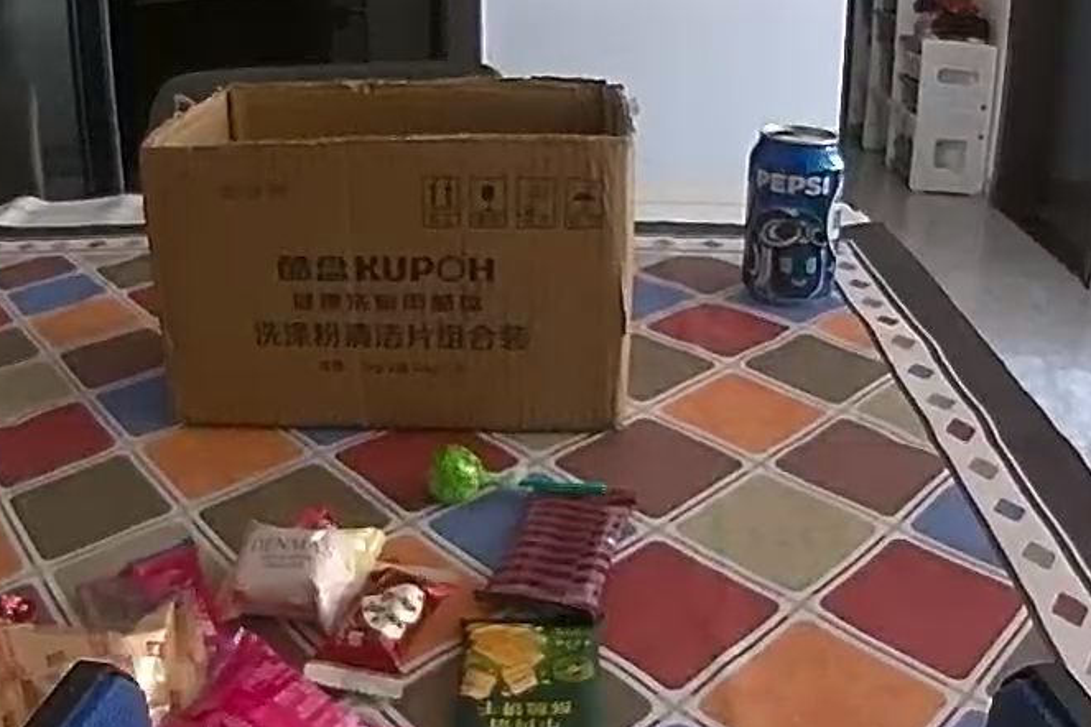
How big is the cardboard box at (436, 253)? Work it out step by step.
True size: about 22.7 cm
Edge pixels: (153, 253), (631, 253)
Apparent size = 631 - 153 = 478 px
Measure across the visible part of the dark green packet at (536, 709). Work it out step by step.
True size: about 4.7 cm
Edge pixels: (454, 709), (599, 709)
Apparent size = 599 - 454 = 145 px
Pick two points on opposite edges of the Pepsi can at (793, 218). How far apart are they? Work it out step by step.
True size: about 11.5 cm
Edge pixels: (789, 301), (799, 125)
Apparent size = sqrt((799 - 789)^2 + (301 - 125)^2) = 176 px
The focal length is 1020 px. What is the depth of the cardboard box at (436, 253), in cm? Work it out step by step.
Depth = focal length * true size / apparent size = 1020 * 22.7 / 478 = 48.4 cm
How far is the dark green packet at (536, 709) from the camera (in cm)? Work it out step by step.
Depth = focal length * true size / apparent size = 1020 * 4.7 / 145 = 33.1 cm
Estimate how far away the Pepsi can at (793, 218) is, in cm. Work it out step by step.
Depth = focal length * true size / apparent size = 1020 * 11.5 / 176 = 66.6 cm
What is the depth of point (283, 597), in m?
0.354
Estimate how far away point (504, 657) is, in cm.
33.7
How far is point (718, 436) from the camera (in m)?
0.501
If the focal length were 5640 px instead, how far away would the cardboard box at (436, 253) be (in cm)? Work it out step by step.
Depth = focal length * true size / apparent size = 5640 * 22.7 / 478 = 267.8 cm
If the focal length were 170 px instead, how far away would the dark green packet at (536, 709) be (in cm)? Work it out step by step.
Depth = focal length * true size / apparent size = 170 * 4.7 / 145 = 5.5 cm
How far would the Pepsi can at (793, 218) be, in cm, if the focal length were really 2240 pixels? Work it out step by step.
Depth = focal length * true size / apparent size = 2240 * 11.5 / 176 = 146.4 cm
